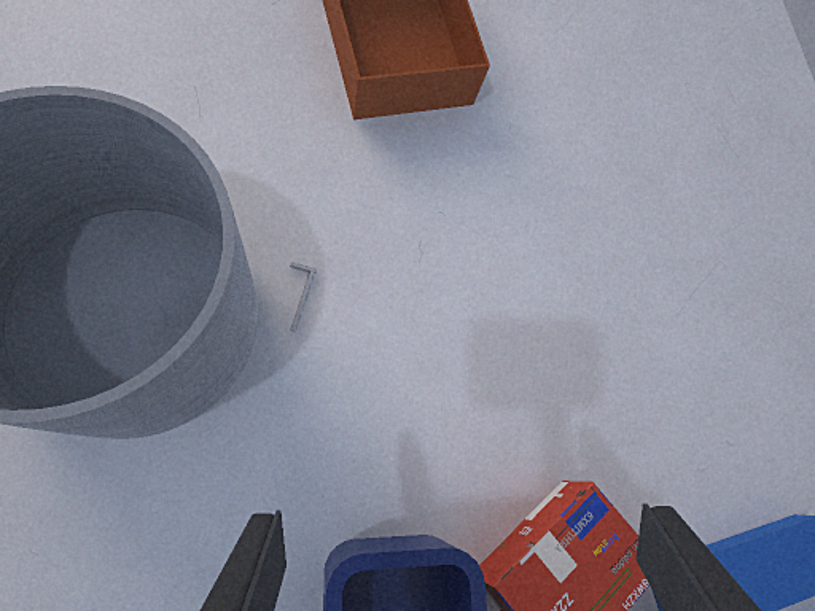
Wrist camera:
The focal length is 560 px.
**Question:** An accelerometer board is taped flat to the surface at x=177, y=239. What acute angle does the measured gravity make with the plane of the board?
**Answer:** 90 degrees.

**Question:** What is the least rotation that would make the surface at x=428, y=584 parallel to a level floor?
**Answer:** 0 degrees.

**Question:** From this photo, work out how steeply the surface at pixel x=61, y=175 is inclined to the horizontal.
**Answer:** 90 degrees.

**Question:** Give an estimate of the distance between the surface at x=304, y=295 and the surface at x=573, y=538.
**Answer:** 7 in.

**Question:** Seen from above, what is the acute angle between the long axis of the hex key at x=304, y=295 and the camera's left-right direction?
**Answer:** 76 degrees.

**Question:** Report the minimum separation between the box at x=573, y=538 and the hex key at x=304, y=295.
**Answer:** 6 in.

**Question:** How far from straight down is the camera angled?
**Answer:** 19 degrees.

